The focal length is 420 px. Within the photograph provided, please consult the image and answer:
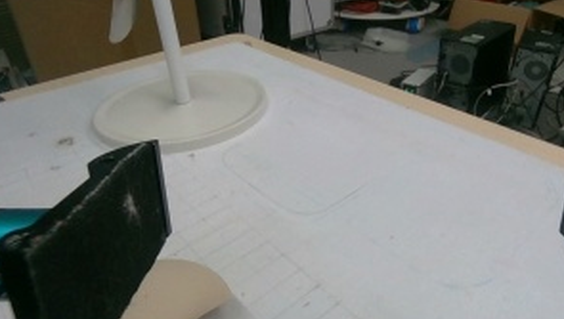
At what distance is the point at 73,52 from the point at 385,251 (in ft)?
5.96

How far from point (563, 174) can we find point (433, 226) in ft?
0.50

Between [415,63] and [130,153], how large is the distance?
8.074 feet

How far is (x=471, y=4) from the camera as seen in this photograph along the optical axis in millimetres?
2335

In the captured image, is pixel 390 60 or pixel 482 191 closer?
pixel 482 191

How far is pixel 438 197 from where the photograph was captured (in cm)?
35.9

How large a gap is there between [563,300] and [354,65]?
2209 mm

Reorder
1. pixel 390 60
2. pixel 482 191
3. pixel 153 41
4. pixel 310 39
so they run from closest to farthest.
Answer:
pixel 482 191 → pixel 153 41 → pixel 390 60 → pixel 310 39

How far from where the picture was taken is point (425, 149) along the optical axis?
421 mm

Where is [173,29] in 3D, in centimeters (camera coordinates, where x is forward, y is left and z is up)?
(48.0, 12.3, 14.9)

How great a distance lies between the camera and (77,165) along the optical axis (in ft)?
1.47

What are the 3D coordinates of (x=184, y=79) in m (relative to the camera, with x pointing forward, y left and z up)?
(0.513, 0.117, 0.098)

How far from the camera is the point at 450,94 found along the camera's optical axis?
166.2 cm

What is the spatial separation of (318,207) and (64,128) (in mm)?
342

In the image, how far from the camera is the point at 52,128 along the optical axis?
0.52m

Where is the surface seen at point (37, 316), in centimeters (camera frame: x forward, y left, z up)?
(5.7, 3.1, -2.0)

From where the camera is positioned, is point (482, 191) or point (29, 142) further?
point (29, 142)

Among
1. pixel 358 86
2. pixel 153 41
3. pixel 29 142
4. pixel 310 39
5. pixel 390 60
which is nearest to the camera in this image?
pixel 29 142

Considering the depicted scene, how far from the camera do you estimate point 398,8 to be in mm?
2732

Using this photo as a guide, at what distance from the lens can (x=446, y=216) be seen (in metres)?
0.34

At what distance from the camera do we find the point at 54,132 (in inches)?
20.18

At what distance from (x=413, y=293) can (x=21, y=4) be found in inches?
71.95

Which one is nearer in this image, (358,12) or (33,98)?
(33,98)
